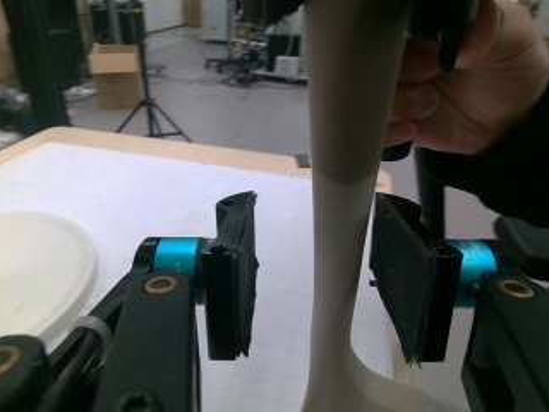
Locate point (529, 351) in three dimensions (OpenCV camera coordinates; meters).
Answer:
(0.039, 0.022, 0.056)

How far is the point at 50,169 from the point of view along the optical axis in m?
0.491

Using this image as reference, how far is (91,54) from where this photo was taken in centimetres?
231.1

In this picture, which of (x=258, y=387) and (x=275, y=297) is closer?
(x=258, y=387)

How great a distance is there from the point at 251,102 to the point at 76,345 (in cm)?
291.6

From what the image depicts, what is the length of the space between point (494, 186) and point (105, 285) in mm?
302

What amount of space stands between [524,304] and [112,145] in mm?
618

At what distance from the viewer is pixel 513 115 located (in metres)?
0.181

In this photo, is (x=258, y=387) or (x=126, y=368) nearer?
(x=126, y=368)

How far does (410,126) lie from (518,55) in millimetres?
54

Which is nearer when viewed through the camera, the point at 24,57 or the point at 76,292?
the point at 76,292

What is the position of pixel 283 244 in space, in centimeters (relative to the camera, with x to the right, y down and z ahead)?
(1.0, 3.9, 38.0)

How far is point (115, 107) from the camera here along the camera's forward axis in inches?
96.80

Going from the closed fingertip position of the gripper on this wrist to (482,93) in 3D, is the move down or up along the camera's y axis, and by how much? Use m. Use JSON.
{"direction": "up", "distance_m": 0.058}

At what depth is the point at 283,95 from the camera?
3102 millimetres

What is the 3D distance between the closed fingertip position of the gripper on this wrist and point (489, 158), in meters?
0.141

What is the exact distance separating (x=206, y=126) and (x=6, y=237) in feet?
6.877

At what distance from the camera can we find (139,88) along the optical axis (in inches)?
94.57

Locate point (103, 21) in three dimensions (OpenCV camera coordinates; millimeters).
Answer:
(-1467, -1588, 3170)

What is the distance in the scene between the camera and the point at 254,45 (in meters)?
3.554

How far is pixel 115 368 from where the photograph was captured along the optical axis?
5.1cm

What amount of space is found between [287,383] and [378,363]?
69 millimetres

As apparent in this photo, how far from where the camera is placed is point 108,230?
0.383 m

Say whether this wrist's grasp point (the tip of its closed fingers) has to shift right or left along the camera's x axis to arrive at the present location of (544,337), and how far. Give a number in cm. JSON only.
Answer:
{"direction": "right", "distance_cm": 3.1}

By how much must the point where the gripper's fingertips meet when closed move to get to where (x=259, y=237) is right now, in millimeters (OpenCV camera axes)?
(-26, 27, 275)

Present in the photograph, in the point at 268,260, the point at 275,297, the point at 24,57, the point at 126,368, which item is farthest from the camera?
the point at 24,57

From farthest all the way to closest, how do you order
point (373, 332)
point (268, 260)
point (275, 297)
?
point (268, 260) > point (275, 297) > point (373, 332)
